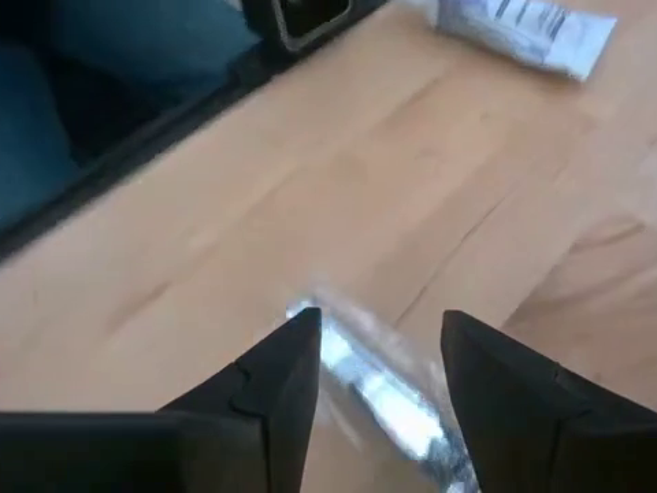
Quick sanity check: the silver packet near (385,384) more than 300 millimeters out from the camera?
nope
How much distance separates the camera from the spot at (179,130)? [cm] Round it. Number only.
20
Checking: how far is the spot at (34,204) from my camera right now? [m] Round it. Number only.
0.19
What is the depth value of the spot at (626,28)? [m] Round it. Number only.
0.21
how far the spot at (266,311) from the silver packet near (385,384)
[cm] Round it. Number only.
5
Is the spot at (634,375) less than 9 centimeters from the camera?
nope
